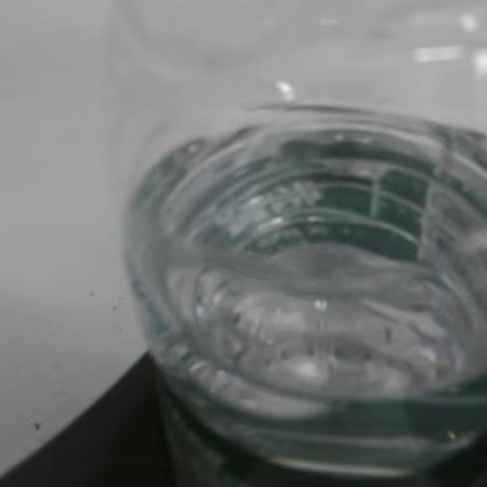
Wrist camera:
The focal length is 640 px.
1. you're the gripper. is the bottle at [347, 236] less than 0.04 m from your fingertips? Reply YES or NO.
NO
